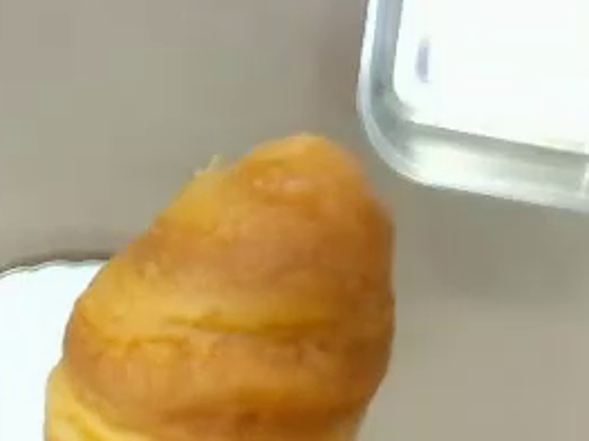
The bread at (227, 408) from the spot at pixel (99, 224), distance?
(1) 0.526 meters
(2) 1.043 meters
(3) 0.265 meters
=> 3
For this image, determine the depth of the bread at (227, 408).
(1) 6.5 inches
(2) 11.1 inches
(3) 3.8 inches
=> 3
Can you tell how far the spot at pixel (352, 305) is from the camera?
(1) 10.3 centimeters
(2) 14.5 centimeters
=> 1
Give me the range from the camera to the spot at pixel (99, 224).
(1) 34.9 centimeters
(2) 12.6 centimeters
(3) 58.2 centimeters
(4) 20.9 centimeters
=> 1
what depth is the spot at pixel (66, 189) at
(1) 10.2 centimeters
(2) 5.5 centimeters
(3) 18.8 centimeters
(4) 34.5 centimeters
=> 4
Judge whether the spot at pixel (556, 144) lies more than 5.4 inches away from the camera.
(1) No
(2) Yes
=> 2
